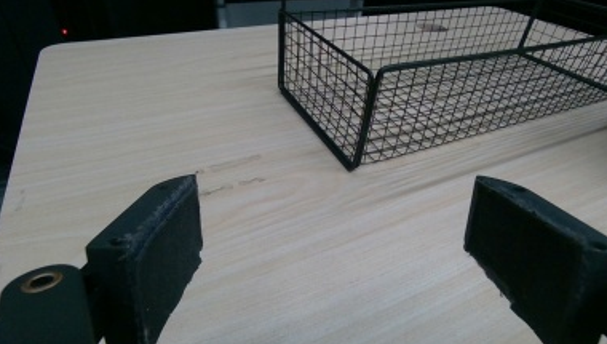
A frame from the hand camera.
distance from camera to the spot at (99, 197), in mm? Number only.
Answer:
234
Which of the spot at (186, 138) and the spot at (98, 44) is at the greater distance from the camera?
Answer:
spot at (98, 44)
What's the distance between the spot at (98, 44) and the spot at (457, 274), in mm? Number only.
Answer:
478
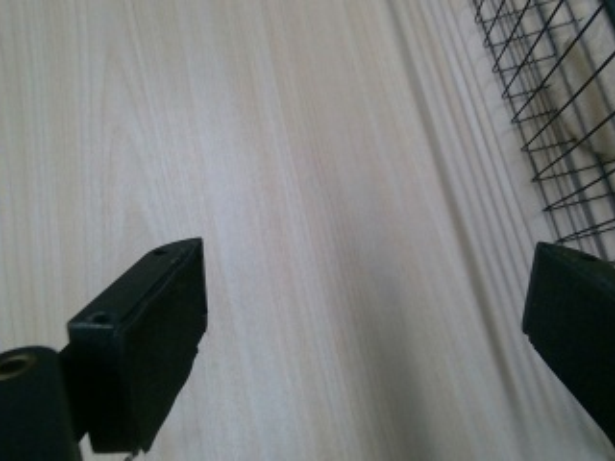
distance from camera to the spot at (381, 47), in mm? Number only.
Answer:
194
What's the distance between the spot at (12, 342) and the spot at (381, 47), in mm? Number only.
Answer:
214
